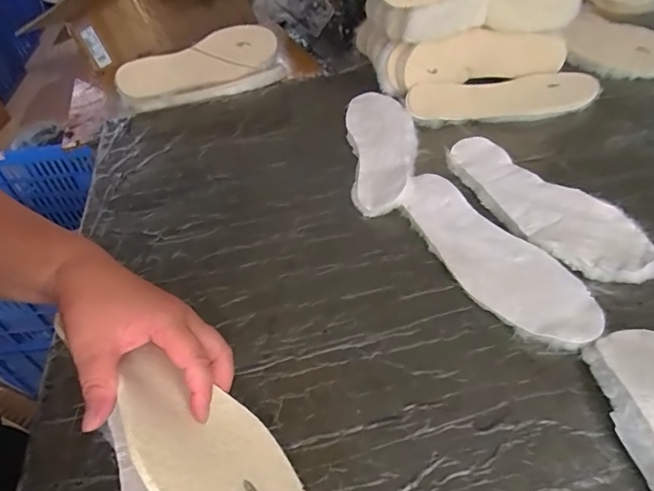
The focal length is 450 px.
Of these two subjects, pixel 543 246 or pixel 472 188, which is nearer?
pixel 543 246

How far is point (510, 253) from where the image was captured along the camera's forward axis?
469mm

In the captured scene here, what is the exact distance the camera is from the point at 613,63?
74.5 centimetres

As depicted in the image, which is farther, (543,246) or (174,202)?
(174,202)

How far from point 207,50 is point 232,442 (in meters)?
0.688

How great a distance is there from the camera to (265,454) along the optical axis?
1.027 feet

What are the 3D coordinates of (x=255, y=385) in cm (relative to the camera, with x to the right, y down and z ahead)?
(-6.3, 12.4, 39.9)

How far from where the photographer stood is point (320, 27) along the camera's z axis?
2.943ft

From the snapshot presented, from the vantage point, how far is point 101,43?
128.9 cm

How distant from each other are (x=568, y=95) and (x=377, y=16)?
0.305 meters

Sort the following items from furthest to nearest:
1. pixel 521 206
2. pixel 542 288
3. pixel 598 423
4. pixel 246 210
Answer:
1. pixel 246 210
2. pixel 521 206
3. pixel 542 288
4. pixel 598 423

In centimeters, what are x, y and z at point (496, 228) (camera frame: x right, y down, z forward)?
(18.8, -1.8, 49.7)

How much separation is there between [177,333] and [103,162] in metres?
0.469

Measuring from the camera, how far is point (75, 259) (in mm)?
322

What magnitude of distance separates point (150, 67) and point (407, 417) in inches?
27.62

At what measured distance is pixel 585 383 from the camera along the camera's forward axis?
37.0cm

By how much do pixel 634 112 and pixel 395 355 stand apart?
540 millimetres

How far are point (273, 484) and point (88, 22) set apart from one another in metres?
1.377

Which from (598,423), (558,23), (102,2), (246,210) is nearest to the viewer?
(598,423)

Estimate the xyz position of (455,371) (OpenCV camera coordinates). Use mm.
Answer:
(112, 110, 392)

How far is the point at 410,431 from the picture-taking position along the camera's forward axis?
35.9 cm

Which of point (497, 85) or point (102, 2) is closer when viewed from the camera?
point (497, 85)

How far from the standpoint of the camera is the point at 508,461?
337 mm
